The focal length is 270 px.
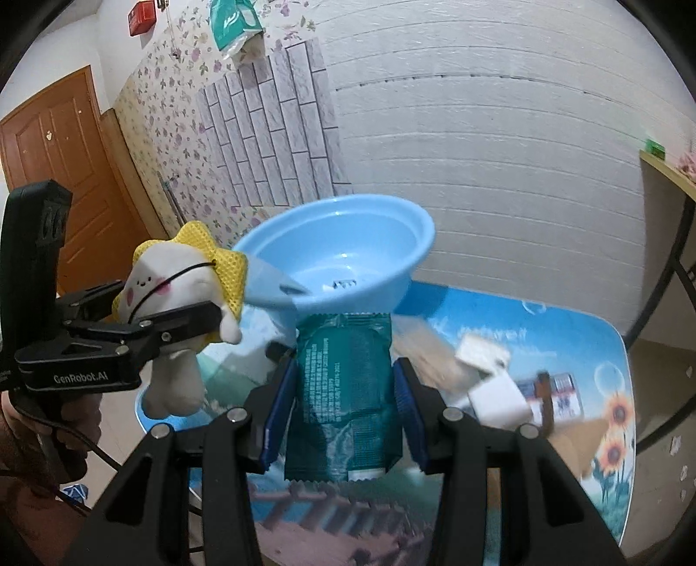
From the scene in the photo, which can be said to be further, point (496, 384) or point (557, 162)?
point (557, 162)

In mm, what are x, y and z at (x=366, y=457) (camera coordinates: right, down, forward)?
(9, 65, 90)

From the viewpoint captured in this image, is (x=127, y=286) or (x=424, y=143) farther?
(x=424, y=143)

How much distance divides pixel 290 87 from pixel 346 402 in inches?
34.00

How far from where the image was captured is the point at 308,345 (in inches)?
4.96

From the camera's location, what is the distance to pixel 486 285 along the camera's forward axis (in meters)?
0.790

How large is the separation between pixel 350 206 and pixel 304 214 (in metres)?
0.073

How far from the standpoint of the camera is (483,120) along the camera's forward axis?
47.8 centimetres

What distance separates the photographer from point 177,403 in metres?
0.127

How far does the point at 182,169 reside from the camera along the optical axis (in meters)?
1.114

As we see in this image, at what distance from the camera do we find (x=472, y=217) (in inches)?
26.33

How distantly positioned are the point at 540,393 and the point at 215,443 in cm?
22.5

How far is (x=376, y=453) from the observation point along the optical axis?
0.092m

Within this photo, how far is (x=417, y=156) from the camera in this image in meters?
0.632

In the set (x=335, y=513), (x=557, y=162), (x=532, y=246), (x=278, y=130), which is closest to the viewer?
(x=335, y=513)

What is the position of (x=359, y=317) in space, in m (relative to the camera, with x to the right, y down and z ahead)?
(0.008, 0.013, 0.138)

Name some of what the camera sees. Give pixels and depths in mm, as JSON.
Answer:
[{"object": "green packet", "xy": [344, 392], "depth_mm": 109}, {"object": "blue basin", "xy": [348, 261], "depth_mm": 400}]

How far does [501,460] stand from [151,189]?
2088 mm
